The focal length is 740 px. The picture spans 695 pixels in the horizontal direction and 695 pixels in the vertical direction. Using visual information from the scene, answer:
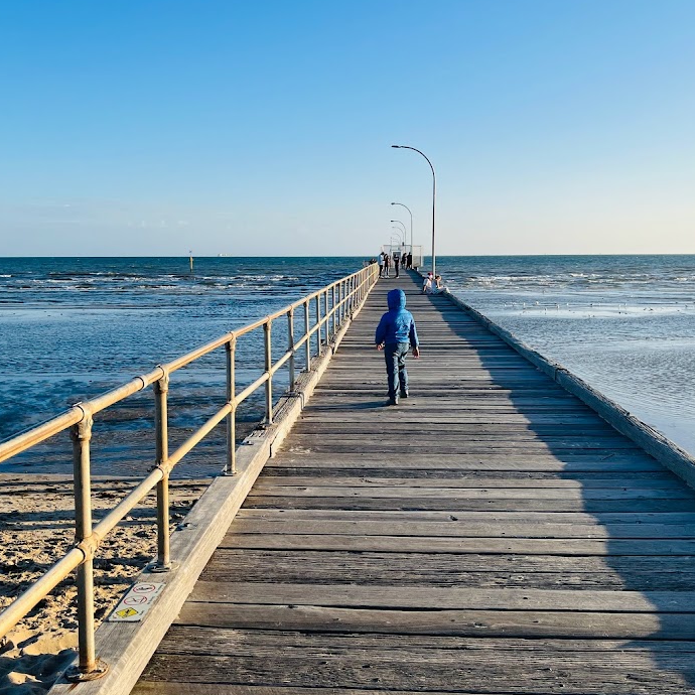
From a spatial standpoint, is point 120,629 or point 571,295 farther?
point 571,295

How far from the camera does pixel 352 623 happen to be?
9.79 ft

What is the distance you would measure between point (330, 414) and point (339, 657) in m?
4.55

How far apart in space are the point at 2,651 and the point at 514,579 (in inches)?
120

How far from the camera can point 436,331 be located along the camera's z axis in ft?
51.0

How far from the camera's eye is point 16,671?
13.5 ft

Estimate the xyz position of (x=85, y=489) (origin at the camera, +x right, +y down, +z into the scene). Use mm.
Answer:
(-771, 416, 2176)

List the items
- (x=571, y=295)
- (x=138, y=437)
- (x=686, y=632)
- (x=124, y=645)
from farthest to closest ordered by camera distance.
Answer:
(x=571, y=295) → (x=138, y=437) → (x=686, y=632) → (x=124, y=645)

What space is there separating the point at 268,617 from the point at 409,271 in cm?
5169

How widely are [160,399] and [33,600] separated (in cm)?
115

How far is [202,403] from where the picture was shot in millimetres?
12482

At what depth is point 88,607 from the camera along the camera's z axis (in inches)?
89.6

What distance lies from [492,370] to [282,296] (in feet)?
121

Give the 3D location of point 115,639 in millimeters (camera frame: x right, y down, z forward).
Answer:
(-790, 993, 2514)

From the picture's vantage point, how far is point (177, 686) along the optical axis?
8.26 ft

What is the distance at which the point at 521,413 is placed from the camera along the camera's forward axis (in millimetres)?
7321

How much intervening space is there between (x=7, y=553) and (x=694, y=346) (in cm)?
1955

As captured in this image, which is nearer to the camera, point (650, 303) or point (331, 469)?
point (331, 469)

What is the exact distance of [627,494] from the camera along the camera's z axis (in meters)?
4.68

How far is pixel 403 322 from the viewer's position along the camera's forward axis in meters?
7.63

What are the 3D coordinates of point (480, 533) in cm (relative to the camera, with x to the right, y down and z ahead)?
(72, 101, 401)

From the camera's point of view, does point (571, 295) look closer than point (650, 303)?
No

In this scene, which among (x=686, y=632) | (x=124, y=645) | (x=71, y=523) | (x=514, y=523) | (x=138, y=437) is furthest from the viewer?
(x=138, y=437)
